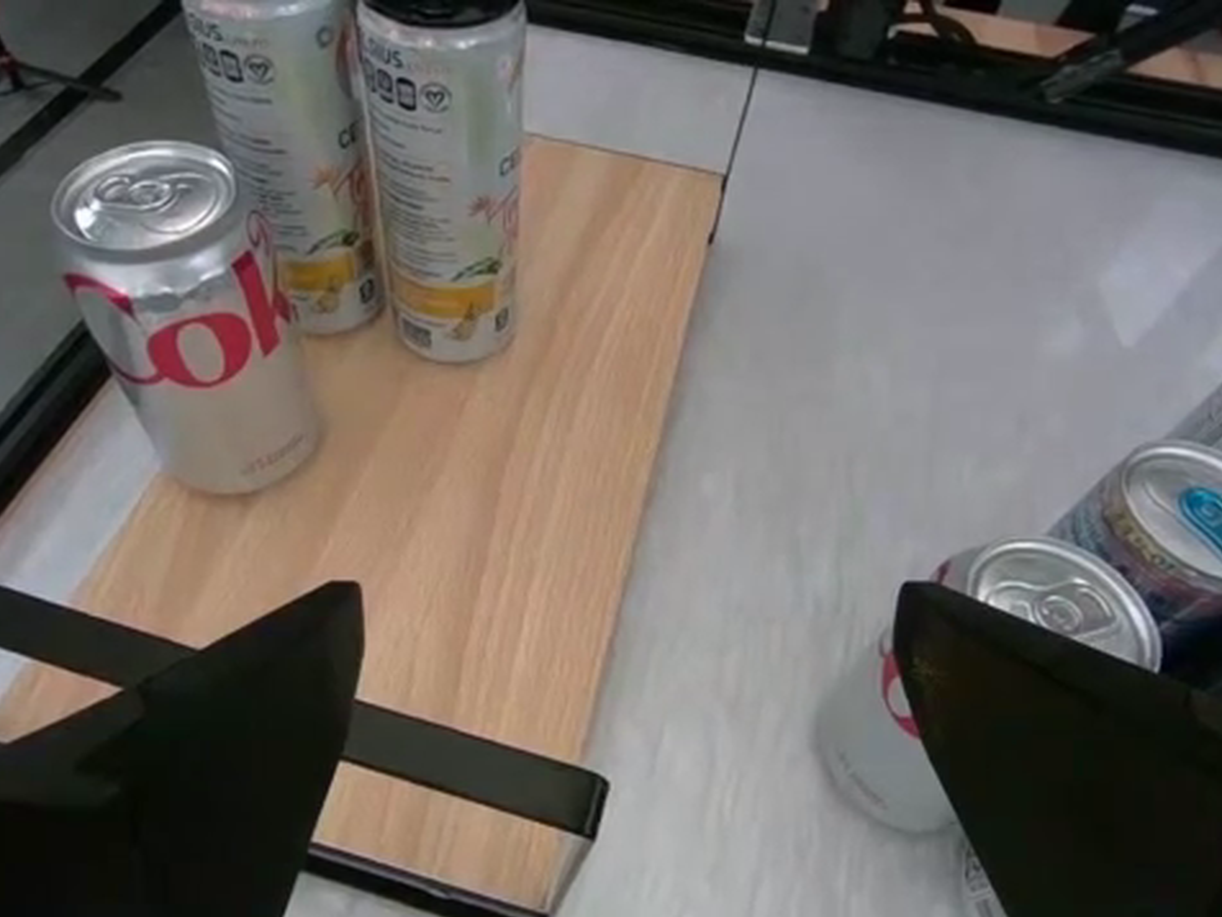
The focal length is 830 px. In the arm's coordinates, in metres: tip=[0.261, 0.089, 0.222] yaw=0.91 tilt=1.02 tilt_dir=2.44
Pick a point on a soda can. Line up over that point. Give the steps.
Soda can: pixel (1038, 579)
Spot straight below the gripper: (547, 898)
Gap right in the image: about 0.143 m
Gap up in the image: about 0.075 m
Image right, in the arm's axes = (cos(yaw), sin(yaw)) = (cos(0.91), sin(0.91)) = (0.614, 0.790)
Image up, in the arm's axes = (-sin(yaw), cos(yaw)) = (-0.790, 0.614)
Move = gap right * image right + gap up * image up = 0.143 * (0.614, 0.790) + 0.075 * (-0.790, 0.614) = (0.029, 0.159) m
Target = tip + move = (0.261, 0.089) + (0.029, 0.159) = (0.290, 0.248) m
Distance to move = sqrt(0.029^2 + 0.159^2) = 0.162 m
Lined up before the move (within 0.02 m)? 0.162 >= 0.02, so no
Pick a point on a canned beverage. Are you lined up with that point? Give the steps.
Canned beverage: pixel (165, 242)
Spot straight below the gripper: (547, 898)
Gap right in the image: about -0.120 m
Gap up in the image: about 0.151 m
Image right, in the arm's axes = (cos(yaw), sin(yaw)) = (cos(0.91), sin(0.91)) = (0.614, 0.790)
Image up, in the arm's axes = (-sin(yaw), cos(yaw)) = (-0.790, 0.614)
Move = gap right * image right + gap up * image up = -0.120 * (0.614, 0.790) + 0.151 * (-0.790, 0.614) = (-0.193, -0.002) m
Target = tip + move = (0.261, 0.089) + (-0.193, -0.002) = (0.068, 0.087) m
Distance to move = sqrt((-0.193)^2 + (-0.002)^2) = 0.193 m
Lined up (within 0.02 m)? 0.193 >= 0.02, so no
